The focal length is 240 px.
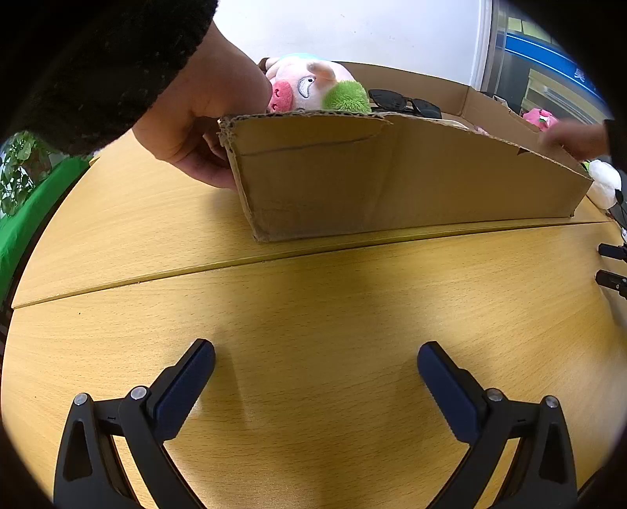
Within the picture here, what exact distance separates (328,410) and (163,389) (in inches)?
3.03

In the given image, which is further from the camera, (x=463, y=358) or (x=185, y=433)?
(x=463, y=358)

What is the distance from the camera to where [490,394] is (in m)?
0.06

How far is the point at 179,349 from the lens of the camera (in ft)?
0.40

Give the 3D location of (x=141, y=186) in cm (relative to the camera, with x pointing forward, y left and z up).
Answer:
(24.1, 22.4, 10.8)

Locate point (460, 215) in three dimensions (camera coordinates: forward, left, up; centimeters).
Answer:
(17.0, -12.1, 4.4)

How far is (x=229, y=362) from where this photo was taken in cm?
12.0

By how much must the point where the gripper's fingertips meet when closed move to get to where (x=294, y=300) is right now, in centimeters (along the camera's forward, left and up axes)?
(1.2, 1.1, 1.6)

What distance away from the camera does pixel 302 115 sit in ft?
0.28

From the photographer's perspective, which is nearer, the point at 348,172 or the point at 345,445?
the point at 345,445

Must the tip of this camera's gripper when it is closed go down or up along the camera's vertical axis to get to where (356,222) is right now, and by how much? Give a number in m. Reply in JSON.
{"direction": "up", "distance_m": 0.067}

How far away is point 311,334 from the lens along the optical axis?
129mm

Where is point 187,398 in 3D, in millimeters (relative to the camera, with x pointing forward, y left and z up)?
(76, 50, -52)

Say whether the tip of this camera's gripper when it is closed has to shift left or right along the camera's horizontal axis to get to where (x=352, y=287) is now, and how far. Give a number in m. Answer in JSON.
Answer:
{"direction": "right", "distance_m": 0.024}

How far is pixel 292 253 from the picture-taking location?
16.4 cm

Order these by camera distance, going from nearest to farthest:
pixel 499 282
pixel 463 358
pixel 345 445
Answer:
pixel 345 445 → pixel 463 358 → pixel 499 282

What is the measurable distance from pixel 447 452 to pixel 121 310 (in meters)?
0.23

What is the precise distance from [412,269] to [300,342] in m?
0.09

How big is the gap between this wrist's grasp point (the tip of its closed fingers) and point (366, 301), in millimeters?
37

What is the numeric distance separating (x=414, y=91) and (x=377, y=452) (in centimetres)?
57.2

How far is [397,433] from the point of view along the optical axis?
95 millimetres

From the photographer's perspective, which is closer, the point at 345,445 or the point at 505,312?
the point at 345,445

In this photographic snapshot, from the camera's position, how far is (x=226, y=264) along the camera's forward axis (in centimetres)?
16.1

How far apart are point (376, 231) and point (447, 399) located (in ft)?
0.42

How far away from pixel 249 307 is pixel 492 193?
0.656ft

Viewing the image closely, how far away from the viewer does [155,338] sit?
0.13 m

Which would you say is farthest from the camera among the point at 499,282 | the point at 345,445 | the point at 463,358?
the point at 499,282
